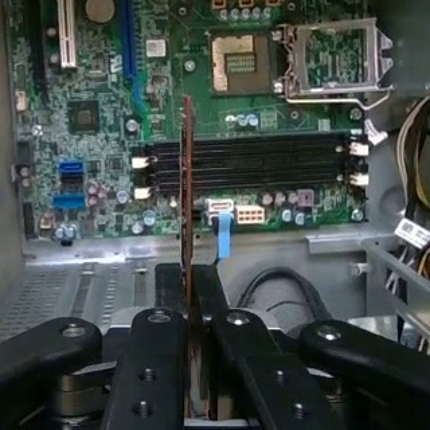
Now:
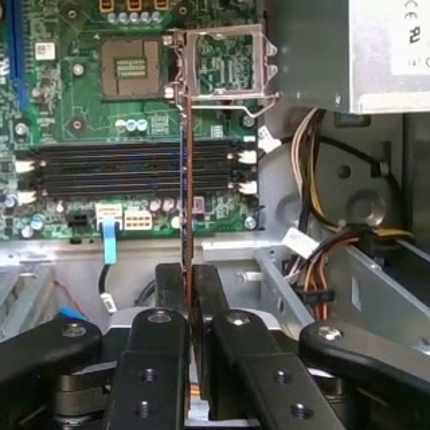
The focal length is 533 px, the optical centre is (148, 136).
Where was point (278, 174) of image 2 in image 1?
[383, 166]
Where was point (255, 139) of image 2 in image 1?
[362, 131]
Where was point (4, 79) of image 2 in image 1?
[115, 77]
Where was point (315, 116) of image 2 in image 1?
[424, 108]
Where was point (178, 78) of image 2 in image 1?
[288, 73]
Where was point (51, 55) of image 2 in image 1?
[162, 52]
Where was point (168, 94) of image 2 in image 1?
[277, 89]
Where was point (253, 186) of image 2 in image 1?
[365, 177]
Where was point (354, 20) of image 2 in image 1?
out of view
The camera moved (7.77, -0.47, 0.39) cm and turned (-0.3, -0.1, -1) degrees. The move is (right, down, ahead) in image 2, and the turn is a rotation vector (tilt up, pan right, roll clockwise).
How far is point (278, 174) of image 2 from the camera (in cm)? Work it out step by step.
Match in image 1: (383, 166)
Lens distortion: small
With the camera's turn undone = (383, 166) rotated by (0.3, 0.1, 1) degrees = (384, 167)
Parallax in x = 384 - 278 = 106 px
Pixels from centre = 384 - 148 = 236 px
Depth = (focal length * move right - pixels from centre * move ahead) / parallax = (533 * 7.77 - 236 * 0.39) / 106 = (4141.41 - 92.04) / 106 = 4049.37 / 106 = 38.2 cm
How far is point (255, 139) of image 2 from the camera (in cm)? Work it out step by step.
Match in image 1: (362, 131)
Lens distortion: small
With the camera's turn undone = (362, 131) rotated by (0.3, 0.1, 1) degrees = (363, 132)
Parallax in x = 363 - 255 = 108 px
Pixels from centre = 363 - 148 = 215 px
Depth = (focal length * move right - pixels from centre * move ahead) / parallax = (533 * 7.77 - 215 * 0.39) / 108 = (4141.41 - 83.85) / 108 = 4057.56 / 108 = 37.6 cm
